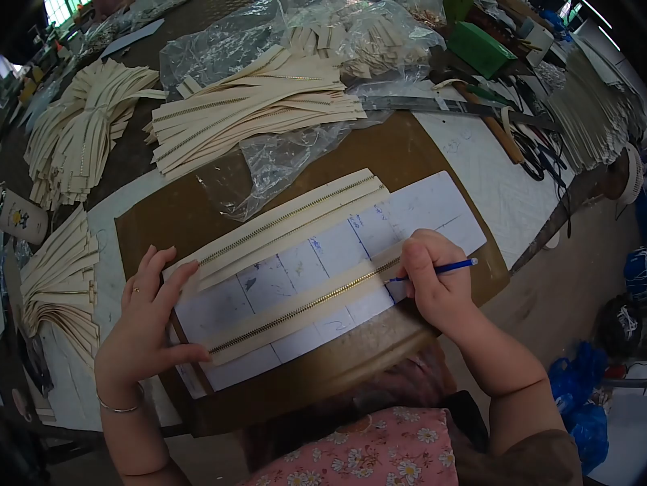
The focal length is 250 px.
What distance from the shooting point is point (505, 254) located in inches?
11.41

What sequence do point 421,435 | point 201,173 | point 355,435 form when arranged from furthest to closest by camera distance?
1. point 201,173
2. point 355,435
3. point 421,435

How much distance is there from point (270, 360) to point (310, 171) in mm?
217

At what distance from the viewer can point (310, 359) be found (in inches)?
9.35

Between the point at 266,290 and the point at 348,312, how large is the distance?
8.9cm

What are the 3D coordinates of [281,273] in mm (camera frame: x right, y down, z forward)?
(-44, 32, 258)

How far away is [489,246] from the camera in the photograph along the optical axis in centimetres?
28.4

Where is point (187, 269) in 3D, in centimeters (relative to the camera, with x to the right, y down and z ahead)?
(-14.3, 2.7, 23.3)

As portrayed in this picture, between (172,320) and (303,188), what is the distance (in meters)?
0.21

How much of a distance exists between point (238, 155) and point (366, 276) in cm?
21.5

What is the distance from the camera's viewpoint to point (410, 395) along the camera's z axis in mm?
309

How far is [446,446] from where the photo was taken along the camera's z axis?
5.81 inches

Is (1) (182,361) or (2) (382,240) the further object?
(2) (382,240)

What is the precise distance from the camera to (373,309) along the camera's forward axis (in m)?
0.25

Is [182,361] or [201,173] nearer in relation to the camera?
[182,361]

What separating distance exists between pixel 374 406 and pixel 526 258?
0.32m

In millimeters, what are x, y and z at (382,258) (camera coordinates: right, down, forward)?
(64, 17, 267)

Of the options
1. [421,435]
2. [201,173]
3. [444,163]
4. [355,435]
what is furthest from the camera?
[444,163]

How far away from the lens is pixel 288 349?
0.24 metres

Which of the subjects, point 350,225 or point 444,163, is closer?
point 350,225

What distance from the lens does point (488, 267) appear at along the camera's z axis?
276mm

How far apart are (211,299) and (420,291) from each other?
0.21 m

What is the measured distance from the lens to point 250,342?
0.24 metres
